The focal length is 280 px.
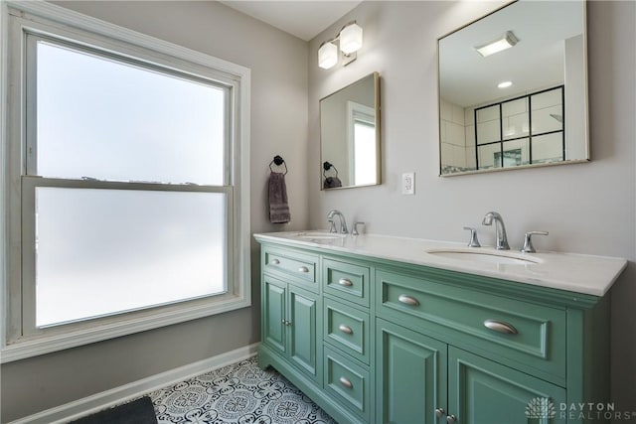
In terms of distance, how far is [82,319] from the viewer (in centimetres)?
150

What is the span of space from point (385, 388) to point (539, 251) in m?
0.83

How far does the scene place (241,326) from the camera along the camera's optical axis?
6.66 feet

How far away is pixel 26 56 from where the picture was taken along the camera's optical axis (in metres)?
1.36

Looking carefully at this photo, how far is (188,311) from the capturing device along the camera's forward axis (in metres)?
1.78

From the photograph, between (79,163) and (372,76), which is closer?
(79,163)

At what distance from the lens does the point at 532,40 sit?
3.78ft

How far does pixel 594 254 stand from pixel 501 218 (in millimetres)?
311

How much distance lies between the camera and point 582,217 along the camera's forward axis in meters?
1.05

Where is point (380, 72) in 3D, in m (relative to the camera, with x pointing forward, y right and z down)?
(1.77, 0.39, -0.87)

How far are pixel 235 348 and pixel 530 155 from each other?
6.74 ft

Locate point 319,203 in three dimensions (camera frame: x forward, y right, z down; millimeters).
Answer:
(2266, 12, -72)

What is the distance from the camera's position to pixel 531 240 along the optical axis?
116 centimetres

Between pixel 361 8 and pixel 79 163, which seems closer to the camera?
pixel 79 163

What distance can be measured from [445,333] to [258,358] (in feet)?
4.66

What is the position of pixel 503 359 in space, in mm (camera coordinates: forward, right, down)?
(790, 520, 415)

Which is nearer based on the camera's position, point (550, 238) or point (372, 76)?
point (550, 238)

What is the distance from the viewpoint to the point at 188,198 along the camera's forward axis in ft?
6.09

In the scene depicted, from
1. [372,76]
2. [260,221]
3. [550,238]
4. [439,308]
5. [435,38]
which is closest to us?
[439,308]

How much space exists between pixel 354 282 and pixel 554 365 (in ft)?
2.27

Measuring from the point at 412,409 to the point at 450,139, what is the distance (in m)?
1.20

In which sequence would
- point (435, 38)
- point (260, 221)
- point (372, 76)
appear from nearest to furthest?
point (435, 38)
point (372, 76)
point (260, 221)

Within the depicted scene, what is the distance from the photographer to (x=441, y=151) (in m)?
1.45
